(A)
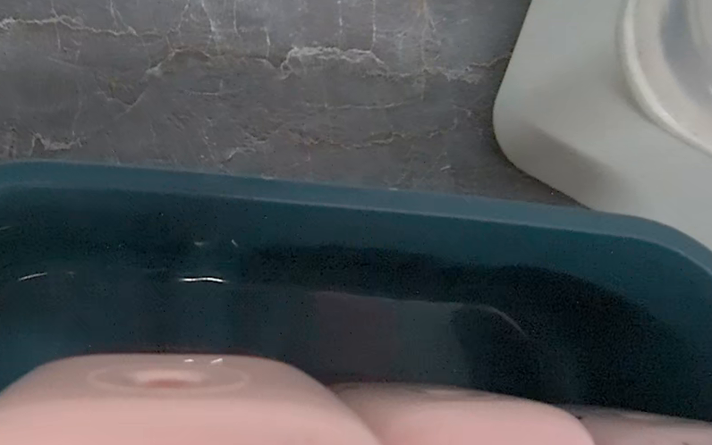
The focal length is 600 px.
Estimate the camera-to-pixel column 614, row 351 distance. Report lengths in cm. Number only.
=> 22.6
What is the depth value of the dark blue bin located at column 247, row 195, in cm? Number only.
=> 14.0
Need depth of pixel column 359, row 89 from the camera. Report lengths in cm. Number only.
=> 23.5
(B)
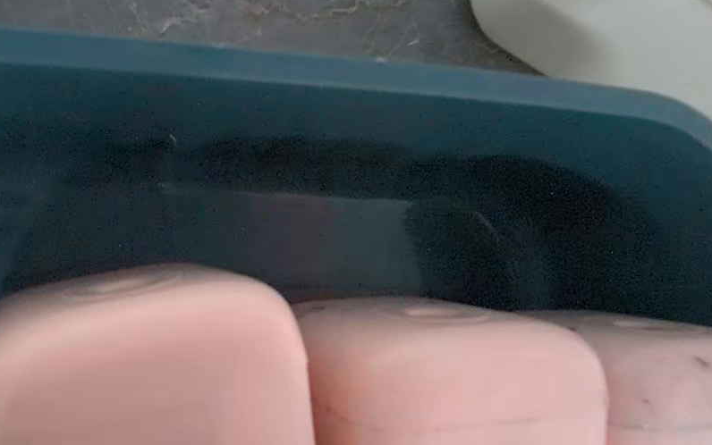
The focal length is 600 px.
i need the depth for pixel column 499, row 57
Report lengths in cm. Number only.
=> 22.5
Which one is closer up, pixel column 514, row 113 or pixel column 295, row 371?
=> pixel column 295, row 371
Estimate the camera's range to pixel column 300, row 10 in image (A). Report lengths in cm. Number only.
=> 23.0
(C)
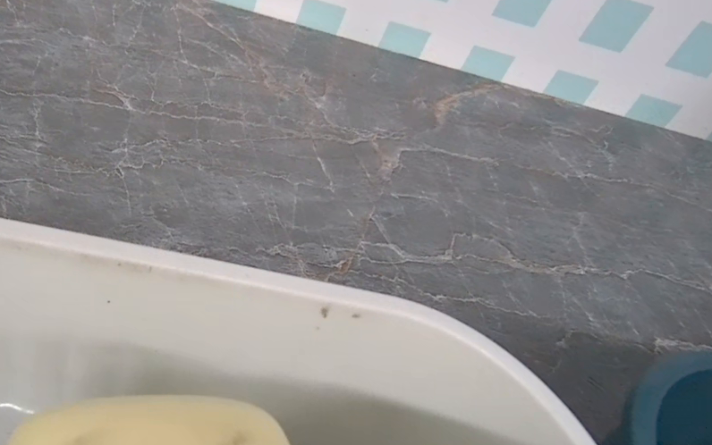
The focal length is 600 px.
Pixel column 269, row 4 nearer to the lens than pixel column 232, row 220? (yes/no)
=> No
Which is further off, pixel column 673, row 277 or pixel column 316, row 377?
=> pixel column 673, row 277
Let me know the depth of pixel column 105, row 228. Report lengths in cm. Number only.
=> 22.4
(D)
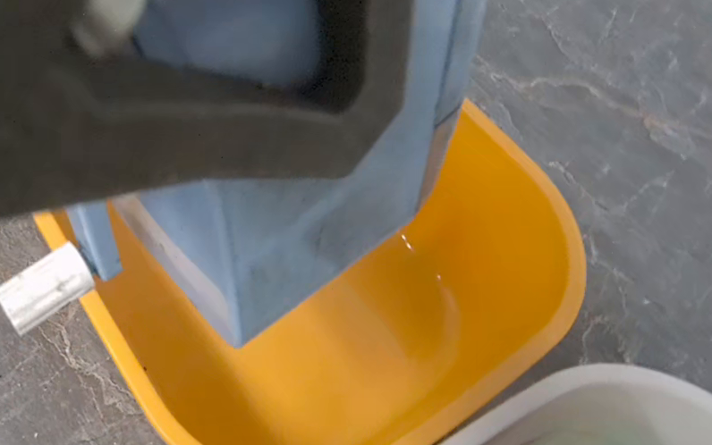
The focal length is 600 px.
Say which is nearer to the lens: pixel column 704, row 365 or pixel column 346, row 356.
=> pixel column 346, row 356
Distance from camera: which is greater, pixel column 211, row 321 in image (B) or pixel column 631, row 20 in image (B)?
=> pixel column 631, row 20 in image (B)
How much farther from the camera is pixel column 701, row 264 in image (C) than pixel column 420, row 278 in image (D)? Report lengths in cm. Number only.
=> 9.3
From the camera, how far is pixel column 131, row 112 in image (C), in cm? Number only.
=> 27.7
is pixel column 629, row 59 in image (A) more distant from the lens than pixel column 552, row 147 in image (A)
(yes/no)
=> No
